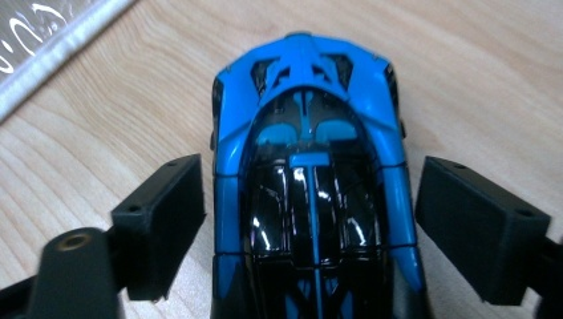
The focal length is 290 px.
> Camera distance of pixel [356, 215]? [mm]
About 78mm from the camera.
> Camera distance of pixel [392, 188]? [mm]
About 81mm from the camera.
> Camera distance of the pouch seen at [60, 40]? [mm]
About 147mm from the camera.
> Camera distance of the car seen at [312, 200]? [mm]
About 78mm from the camera.
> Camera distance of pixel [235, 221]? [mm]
About 80mm from the camera.
